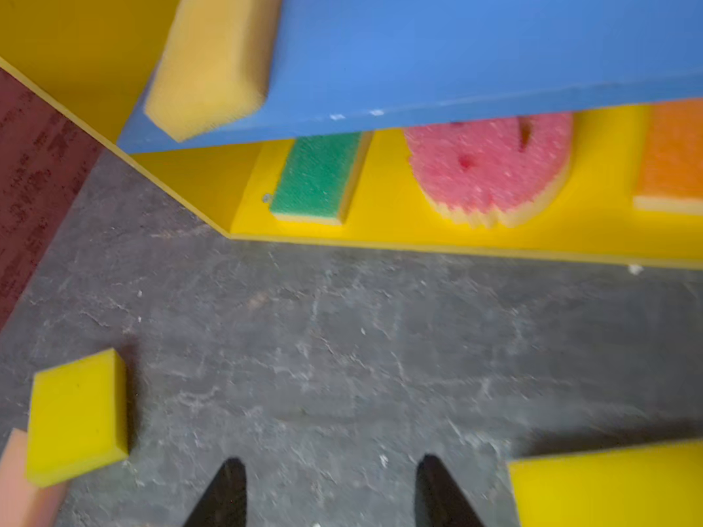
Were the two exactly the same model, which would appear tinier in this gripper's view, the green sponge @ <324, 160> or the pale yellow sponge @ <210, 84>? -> the green sponge
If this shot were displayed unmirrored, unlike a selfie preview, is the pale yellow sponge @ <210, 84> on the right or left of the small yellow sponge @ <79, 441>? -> right
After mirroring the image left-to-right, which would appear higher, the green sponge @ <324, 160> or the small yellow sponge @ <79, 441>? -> the green sponge
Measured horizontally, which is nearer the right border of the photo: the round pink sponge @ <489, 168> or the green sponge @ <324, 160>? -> the round pink sponge
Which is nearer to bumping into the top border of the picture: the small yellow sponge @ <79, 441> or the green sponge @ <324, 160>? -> the green sponge
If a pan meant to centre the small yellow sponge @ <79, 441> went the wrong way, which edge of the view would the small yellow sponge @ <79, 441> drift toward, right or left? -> left
